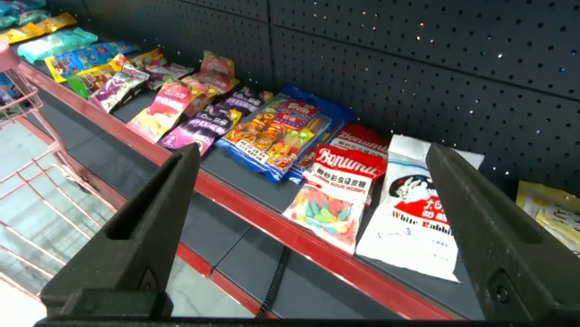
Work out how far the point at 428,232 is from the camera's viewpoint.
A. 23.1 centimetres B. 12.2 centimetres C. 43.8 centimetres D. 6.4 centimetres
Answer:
C
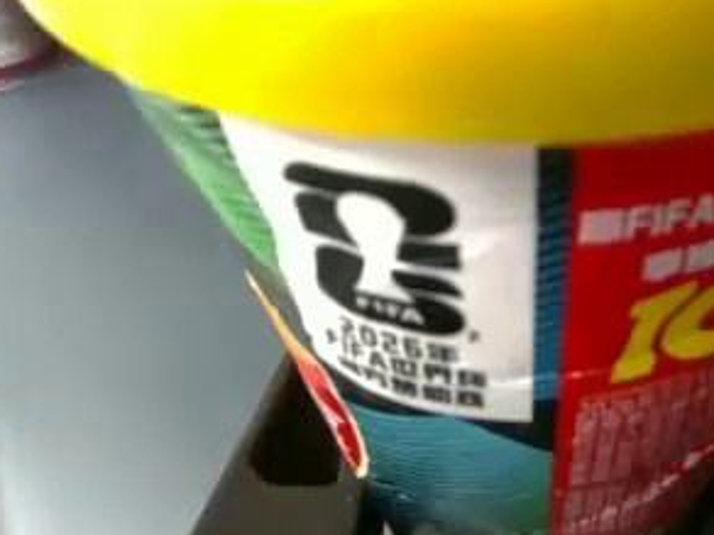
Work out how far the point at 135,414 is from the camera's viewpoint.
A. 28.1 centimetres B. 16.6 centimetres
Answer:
A
